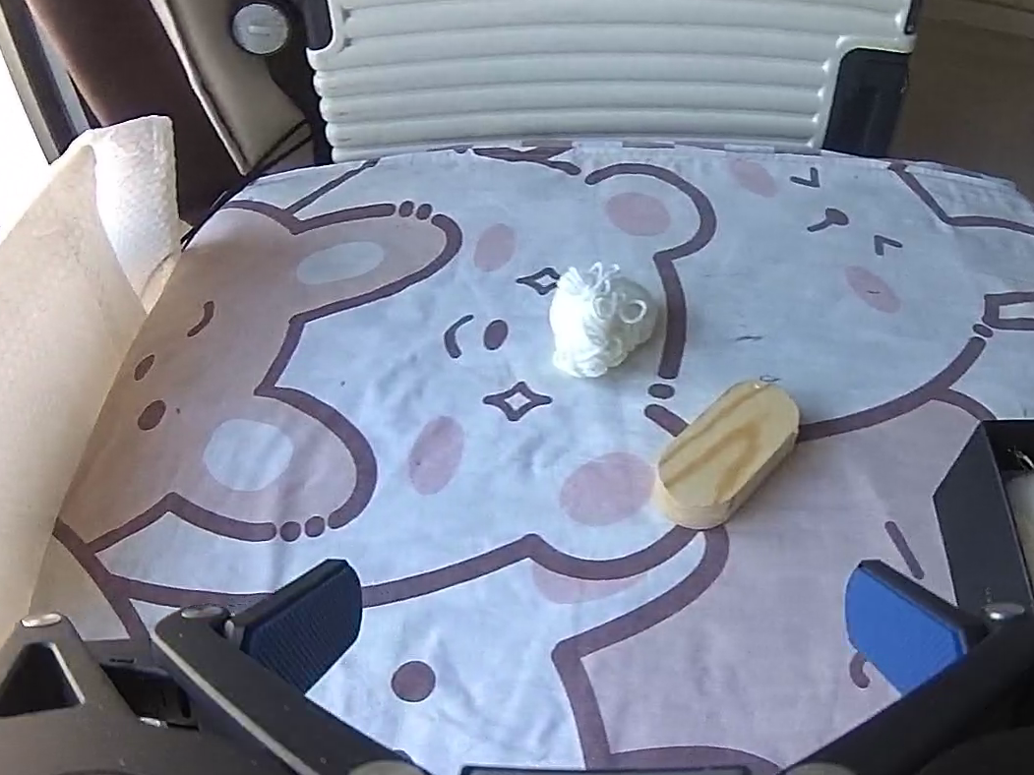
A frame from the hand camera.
(1) If you stood opposite the camera facing the lens, which side is the bear-print cloth seen at (339, 377) on, left or right?
Solution: right
(2) When grasped by the same hand, would the wooden oval block seen at (705, 475) stick out less far from the fingers than the white ribbed suitcase seen at (542, 13)?
Solution: yes
(3) If a pan meant to centre the bear-print cloth seen at (339, 377) went the wrong way, which edge of the view would the bear-print cloth seen at (339, 377) drift toward, left or right?
Solution: left
